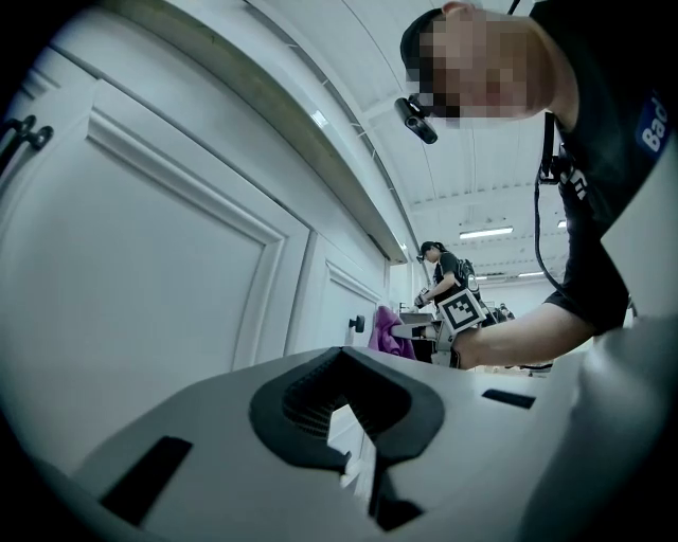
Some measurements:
Q1. camera-to-spot at (397,246) minus camera-to-spot at (198,202)?
A1. 30 cm

Q2. How distant is the spot at (458,248) from the spot at (442,165)?
A2. 258 cm

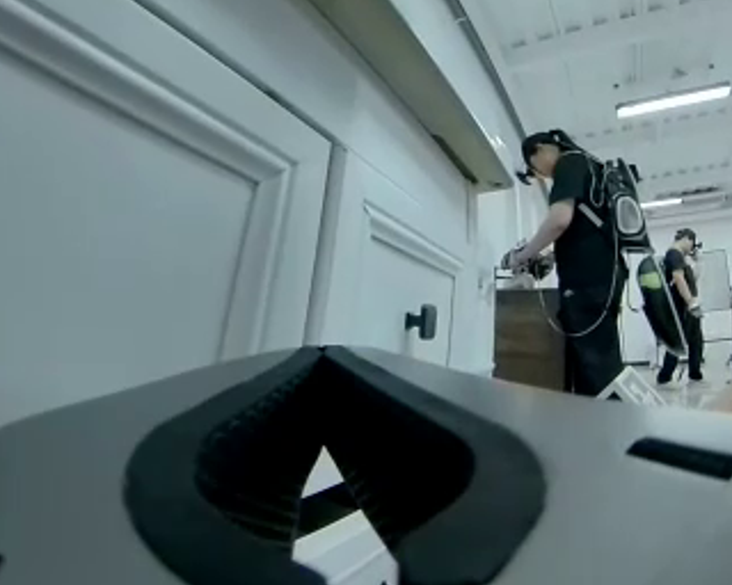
Q3. camera-to-spot at (440,254) minus camera-to-spot at (374,193)?
A3. 12 cm

Q4. How distant is the spot at (524,222) from the spot at (385,188)?
A4. 430 cm

